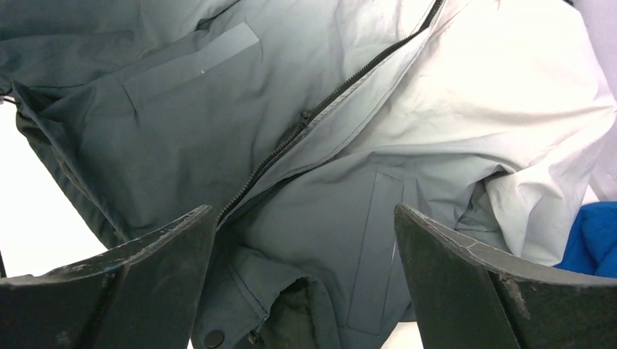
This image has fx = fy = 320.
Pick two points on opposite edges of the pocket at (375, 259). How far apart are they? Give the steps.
Actual size ≈ 15.7 cm
Edge pixels: (363, 331), (391, 176)
Size in pixels = √((391 − 363)² + (331 − 176)²) = 158 px
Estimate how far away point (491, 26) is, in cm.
37.2
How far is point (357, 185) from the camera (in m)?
0.328
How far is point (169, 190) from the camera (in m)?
0.321
